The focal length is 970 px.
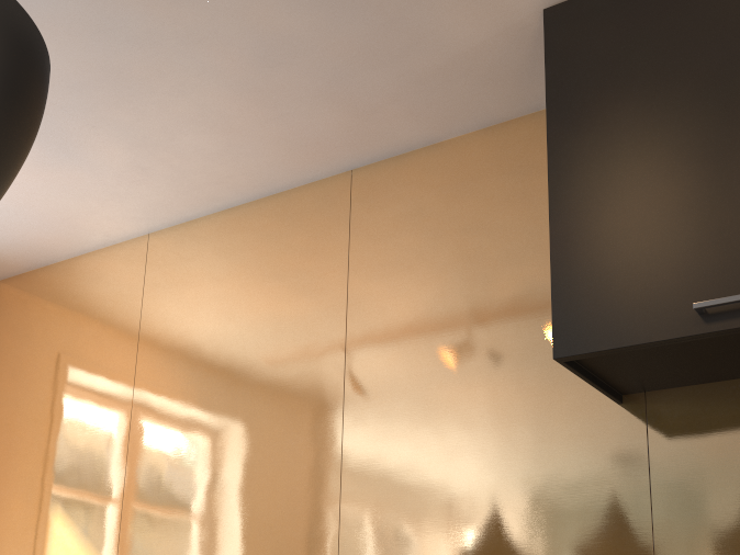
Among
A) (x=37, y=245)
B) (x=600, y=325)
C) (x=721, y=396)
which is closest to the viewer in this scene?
(x=600, y=325)

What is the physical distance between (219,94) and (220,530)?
1532 millimetres

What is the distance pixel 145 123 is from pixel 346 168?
744mm

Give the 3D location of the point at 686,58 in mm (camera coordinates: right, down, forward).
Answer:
(806, -552, 2544)

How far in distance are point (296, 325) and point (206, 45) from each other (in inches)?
41.6

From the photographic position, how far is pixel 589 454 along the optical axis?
280 centimetres

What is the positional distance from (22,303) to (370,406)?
2.16 m

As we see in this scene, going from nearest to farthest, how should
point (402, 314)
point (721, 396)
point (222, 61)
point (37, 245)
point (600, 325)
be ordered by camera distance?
point (600, 325) → point (721, 396) → point (222, 61) → point (402, 314) → point (37, 245)

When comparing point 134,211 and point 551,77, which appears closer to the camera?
point 551,77

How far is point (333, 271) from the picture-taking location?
362 centimetres

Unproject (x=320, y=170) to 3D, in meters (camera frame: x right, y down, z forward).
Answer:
(-0.19, -0.40, 3.76)

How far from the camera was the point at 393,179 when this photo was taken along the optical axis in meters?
3.61

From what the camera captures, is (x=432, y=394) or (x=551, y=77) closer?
(x=551, y=77)

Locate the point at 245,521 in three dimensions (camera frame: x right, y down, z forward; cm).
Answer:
(-45, 88, 344)

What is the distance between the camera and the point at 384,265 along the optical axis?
3.49 m

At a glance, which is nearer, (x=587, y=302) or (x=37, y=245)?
(x=587, y=302)

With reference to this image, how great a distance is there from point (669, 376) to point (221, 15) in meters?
1.65

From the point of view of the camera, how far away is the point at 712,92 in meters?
2.47

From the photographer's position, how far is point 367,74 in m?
3.19

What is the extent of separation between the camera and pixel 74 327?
4.38 metres

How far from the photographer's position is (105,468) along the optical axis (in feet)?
12.9

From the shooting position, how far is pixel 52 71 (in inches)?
127

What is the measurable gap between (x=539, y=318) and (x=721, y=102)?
0.89 m
